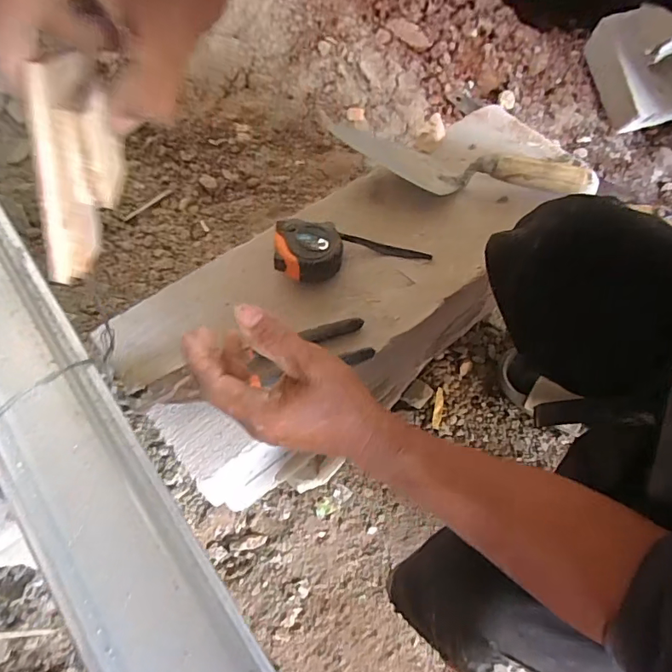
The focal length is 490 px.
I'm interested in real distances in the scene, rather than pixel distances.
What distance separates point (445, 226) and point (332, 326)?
0.633 ft

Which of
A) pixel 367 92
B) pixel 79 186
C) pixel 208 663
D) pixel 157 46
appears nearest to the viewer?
pixel 157 46

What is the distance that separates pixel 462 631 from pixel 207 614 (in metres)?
0.173

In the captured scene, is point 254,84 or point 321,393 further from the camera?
point 254,84

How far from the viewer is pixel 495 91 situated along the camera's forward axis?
3.142 ft

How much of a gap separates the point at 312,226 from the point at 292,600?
0.424 meters

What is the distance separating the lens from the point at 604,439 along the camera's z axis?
1.340ft

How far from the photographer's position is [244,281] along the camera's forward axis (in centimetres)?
52.1

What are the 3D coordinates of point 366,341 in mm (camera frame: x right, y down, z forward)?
(32, 6, 485)

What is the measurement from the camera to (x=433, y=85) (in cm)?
96.4

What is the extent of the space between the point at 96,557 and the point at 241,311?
173 millimetres

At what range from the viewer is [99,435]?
343 mm

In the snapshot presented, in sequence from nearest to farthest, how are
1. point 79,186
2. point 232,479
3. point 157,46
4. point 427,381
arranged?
point 157,46, point 79,186, point 232,479, point 427,381

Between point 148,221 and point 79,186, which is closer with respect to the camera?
point 79,186

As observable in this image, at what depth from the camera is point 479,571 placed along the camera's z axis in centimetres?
33.6

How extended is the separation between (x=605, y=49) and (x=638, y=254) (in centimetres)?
78.5

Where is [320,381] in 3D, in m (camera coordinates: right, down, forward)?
(-0.008, 0.028, 0.305)

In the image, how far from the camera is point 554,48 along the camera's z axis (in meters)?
0.941

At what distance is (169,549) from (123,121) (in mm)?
244

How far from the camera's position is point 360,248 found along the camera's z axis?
54.1 centimetres

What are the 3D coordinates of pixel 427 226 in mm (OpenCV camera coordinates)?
(107, -125, 568)

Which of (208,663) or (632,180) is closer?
(208,663)

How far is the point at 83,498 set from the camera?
318 millimetres
